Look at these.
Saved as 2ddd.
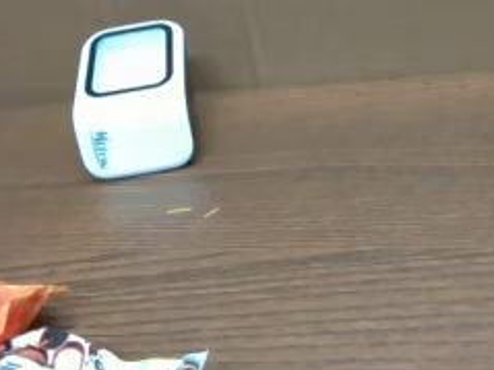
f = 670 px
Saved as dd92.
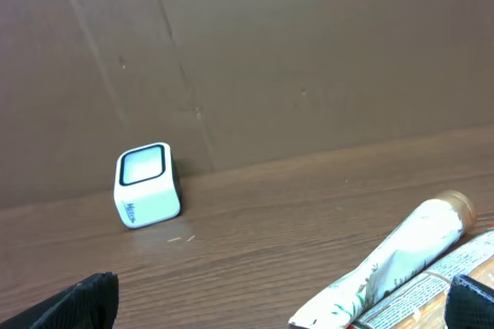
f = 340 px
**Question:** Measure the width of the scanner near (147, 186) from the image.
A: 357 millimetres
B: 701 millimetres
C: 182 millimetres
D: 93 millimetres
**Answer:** D

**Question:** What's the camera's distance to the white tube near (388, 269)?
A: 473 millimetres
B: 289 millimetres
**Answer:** B

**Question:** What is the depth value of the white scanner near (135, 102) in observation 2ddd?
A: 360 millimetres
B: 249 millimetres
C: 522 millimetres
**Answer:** C

